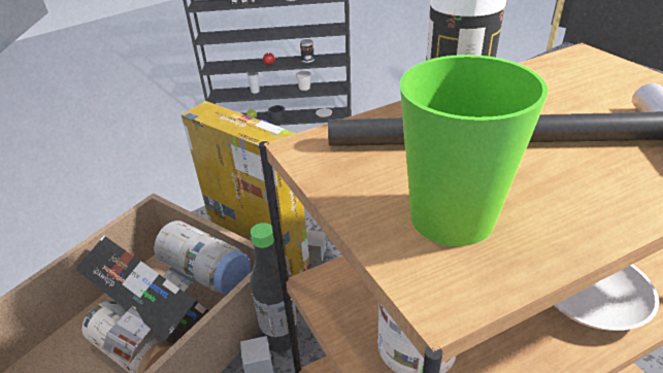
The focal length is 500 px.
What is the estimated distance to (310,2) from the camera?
8.498 feet

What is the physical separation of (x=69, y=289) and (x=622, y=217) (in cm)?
79.8

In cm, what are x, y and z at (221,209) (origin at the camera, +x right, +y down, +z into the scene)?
(-19.8, 4.2, 88.8)

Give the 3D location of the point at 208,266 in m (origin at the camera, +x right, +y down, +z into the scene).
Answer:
(-0.183, 0.118, 0.730)

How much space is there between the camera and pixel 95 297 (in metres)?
0.865

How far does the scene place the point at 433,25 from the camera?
1.527ft

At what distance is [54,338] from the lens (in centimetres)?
80.4

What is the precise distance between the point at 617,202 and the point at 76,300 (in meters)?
0.809

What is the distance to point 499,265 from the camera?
0.351 m

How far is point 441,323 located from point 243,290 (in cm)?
46.5

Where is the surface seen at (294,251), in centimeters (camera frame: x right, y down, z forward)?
(-6.4, 11.2, 84.9)

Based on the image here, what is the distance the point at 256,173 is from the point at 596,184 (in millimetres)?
476

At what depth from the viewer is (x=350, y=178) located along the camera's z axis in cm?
43.9

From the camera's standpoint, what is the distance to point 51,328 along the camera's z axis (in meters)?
0.807

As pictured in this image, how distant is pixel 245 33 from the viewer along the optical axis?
9.046 ft

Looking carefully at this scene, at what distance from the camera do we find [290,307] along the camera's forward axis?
636mm
